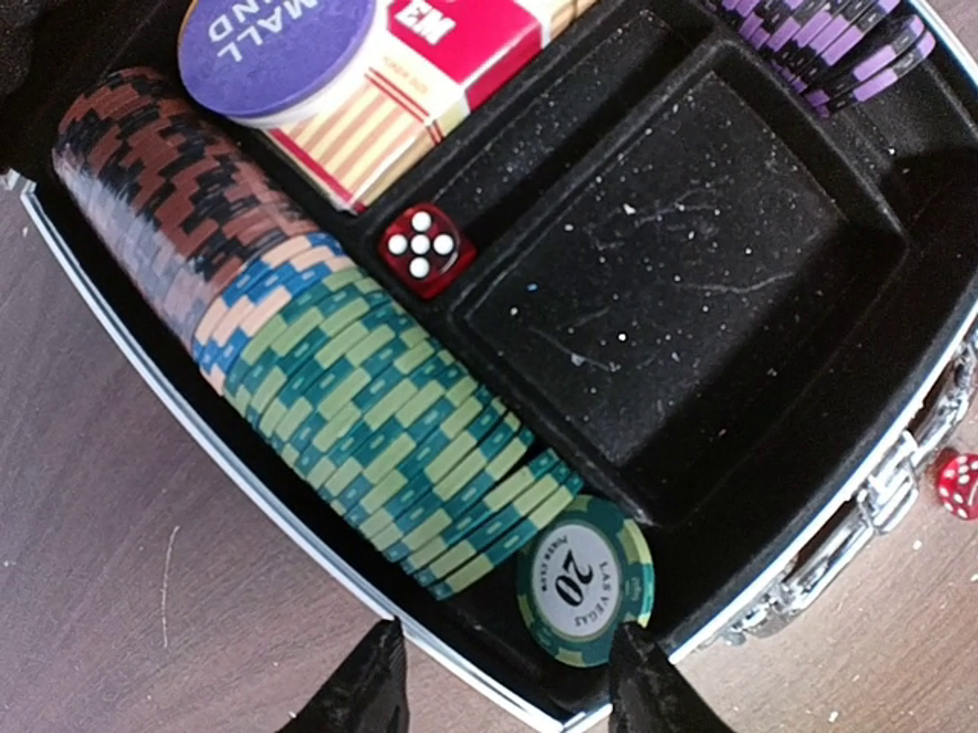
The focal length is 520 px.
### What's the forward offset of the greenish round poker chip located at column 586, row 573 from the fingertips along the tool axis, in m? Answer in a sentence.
Depth-wise, along the approach, the greenish round poker chip located at column 586, row 573 lies in front of the fingers by 0.014 meters.

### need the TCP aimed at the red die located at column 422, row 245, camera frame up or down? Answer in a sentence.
In the wrist camera image, pointing straight at the red die located at column 422, row 245 requires the gripper to move up.

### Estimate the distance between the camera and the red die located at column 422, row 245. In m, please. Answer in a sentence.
The red die located at column 422, row 245 appears at a camera distance of 0.103 meters.

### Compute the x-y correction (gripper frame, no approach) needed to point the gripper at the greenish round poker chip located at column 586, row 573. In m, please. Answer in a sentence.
Lining up the fingers on the greenish round poker chip located at column 586, row 573 means moving them 0.017 meters right and 0.007 meters up.

